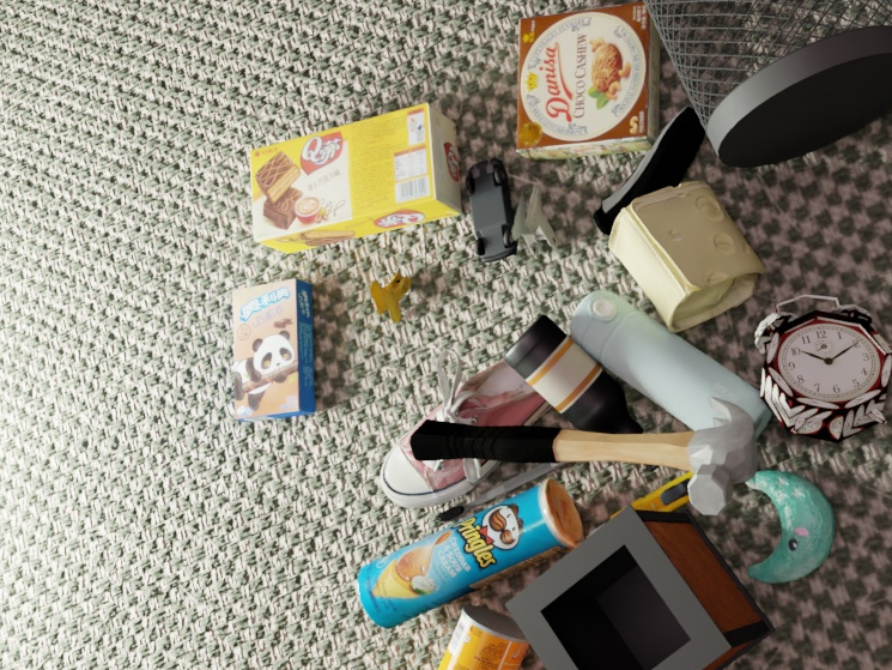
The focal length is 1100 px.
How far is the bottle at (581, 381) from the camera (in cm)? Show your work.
Edges: (524, 331), (637, 434)
Physical span parallel to the image plane ≈ 14.7 cm
Apparent span = √((637 − 524)² + (434 − 331)²) = 153 px
Depth = focal length × physical span / apparent span = 1100 × 14.7 / 153 = 105.7 cm
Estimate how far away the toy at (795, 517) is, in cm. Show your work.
Edges: (777, 470), (777, 584)
Physical span parallel to the image plane ≈ 10.4 cm
Apparent span = 584 − 470 = 114 px
Depth = focal length × physical span / apparent span = 1100 × 10.4 / 114 = 100.4 cm
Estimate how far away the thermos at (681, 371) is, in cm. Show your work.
Edges: (577, 307), (761, 432)
Physical span parallel to the image plane ≈ 21.1 cm
Apparent span = √((761 − 577)² + (432 − 307)²) = 222 px
Depth = focal length × physical span / apparent span = 1100 × 21.1 / 222 = 104.5 cm
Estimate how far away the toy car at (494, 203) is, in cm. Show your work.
Edges: (484, 160), (501, 259)
Physical span parallel to the image plane ≈ 10.5 cm
Apparent span = √((501 − 484)² + (259 − 160)²) = 100 px
Depth = focal length × physical span / apparent span = 1100 × 10.5 / 100 = 115.5 cm
